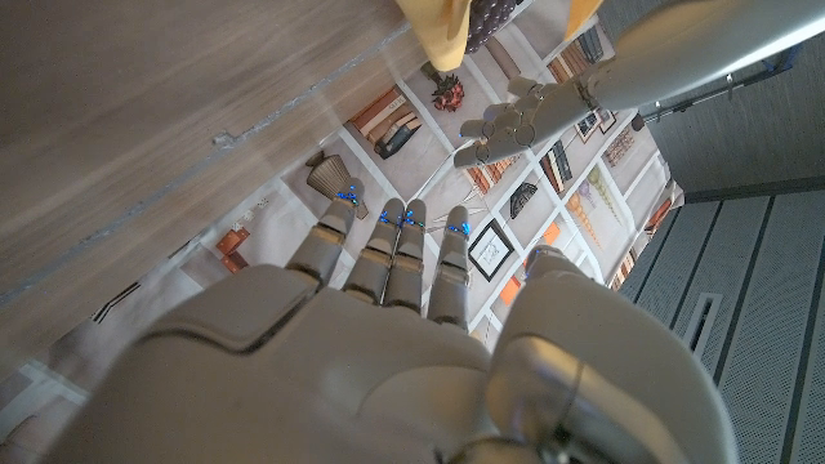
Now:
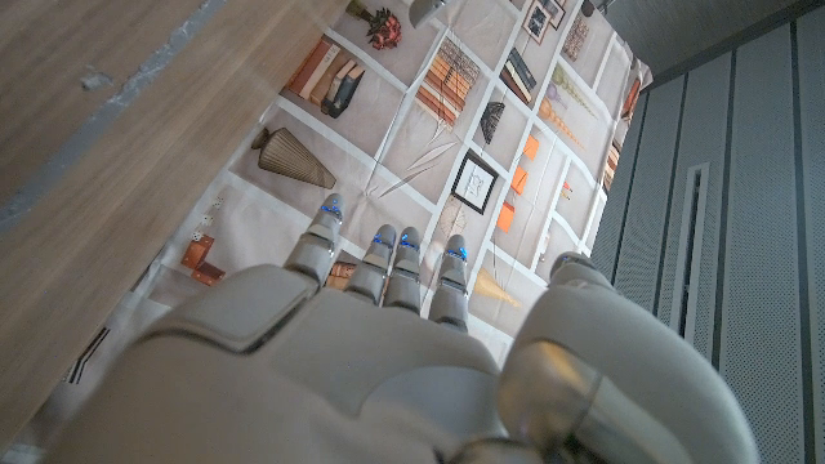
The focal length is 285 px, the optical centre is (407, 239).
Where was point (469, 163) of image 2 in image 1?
[490, 231]
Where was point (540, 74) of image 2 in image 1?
[578, 169]
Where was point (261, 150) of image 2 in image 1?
[312, 168]
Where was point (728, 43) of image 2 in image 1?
[770, 187]
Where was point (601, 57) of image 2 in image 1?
[639, 169]
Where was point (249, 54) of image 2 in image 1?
[332, 105]
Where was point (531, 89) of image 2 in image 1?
[566, 181]
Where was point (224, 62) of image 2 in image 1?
[312, 112]
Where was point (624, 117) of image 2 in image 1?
[647, 231]
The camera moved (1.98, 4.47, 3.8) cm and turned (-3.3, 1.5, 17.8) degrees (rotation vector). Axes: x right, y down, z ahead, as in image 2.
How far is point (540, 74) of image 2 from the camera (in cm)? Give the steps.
In image 1: (578, 169)
Lens distortion: small, but non-square pixels can throw off triangulation
Estimated depth: about 74.8 cm
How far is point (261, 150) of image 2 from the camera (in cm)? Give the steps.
In image 1: (312, 168)
Lens distortion: small
With the camera's turn undone = (312, 168) rotated by (3.3, -1.5, -17.8) degrees = (282, 184)
Disparity in y = 184 - 150 = 34 px
Pixels from centre = 184 - 239 = -55 px
Depth = (focal length * move down - pixels from centre * move ahead) / disparity = (285 * 4.47 - (-55) * 3.8) / 34 = (1273.95 - (-209)) / 34 = 1482.95 / 34 = 43.6 cm
